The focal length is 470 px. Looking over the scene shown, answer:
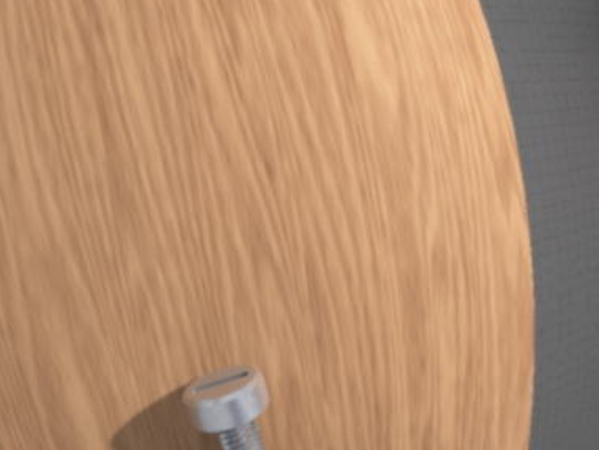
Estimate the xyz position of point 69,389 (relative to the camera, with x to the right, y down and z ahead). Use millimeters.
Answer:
(-112, 82, 203)

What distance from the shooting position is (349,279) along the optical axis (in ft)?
0.762

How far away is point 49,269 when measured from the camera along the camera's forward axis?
7.81 inches

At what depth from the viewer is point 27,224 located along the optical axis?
0.639 ft

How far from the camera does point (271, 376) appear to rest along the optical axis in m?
0.226

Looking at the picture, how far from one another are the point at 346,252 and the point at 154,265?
0.304 ft

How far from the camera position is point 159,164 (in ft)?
0.684

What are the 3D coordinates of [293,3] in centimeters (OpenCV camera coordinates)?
(0.2, -11.0, 22.0)

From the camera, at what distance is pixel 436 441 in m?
0.251

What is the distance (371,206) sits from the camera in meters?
0.233

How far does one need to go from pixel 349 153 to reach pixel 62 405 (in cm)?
19.2

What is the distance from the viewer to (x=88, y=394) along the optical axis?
0.672ft
